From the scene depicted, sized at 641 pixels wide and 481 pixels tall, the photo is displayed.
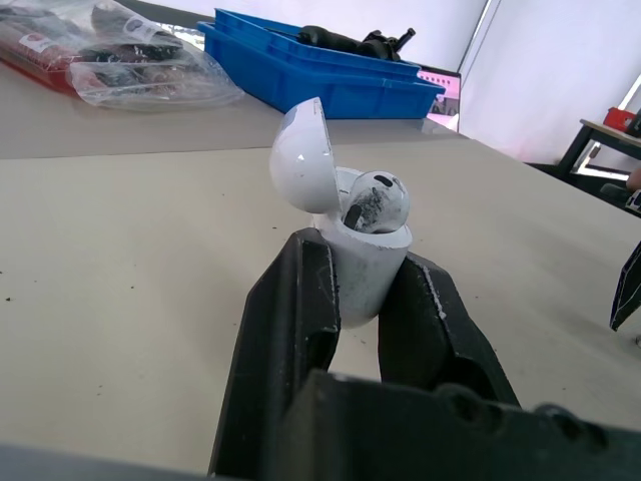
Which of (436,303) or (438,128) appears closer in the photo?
(436,303)

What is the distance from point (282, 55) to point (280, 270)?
446mm

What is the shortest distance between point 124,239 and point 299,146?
17.4cm

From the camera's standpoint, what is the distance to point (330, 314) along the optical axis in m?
0.063

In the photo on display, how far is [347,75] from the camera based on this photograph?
1.652 ft

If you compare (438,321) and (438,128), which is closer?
(438,321)

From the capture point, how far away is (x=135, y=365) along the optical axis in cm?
15.0

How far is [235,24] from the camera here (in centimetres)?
50.3

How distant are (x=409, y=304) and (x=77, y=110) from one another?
37.6 centimetres

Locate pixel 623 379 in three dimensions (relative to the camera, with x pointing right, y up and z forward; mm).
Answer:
(181, -83, 231)

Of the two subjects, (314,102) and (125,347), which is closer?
(314,102)

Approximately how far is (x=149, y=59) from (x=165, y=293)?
306mm

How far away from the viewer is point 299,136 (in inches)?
3.09

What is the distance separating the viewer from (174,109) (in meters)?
0.402

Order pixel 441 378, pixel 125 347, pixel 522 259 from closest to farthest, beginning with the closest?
pixel 441 378, pixel 125 347, pixel 522 259

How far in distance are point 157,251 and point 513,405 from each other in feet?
0.642

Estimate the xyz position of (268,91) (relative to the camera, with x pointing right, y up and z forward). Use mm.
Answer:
(-66, 190, 503)

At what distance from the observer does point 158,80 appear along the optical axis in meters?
0.380

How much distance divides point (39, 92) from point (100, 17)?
0.119 meters

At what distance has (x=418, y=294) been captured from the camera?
0.074 metres

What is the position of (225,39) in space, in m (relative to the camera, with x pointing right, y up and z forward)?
(-0.124, 0.265, 0.515)

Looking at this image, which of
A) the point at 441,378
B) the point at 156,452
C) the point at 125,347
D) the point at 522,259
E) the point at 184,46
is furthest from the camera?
the point at 184,46

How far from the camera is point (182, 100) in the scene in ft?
1.311
